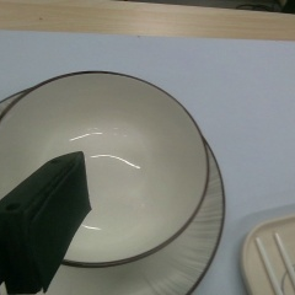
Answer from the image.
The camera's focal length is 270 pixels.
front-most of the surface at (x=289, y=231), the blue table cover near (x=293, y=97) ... the surface at (x=289, y=231)
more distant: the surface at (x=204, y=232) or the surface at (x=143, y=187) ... the surface at (x=143, y=187)
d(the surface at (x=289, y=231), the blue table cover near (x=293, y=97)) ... 7 inches
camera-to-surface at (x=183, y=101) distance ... 11 inches
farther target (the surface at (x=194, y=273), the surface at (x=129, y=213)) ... the surface at (x=129, y=213)
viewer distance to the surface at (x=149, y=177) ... 9 inches
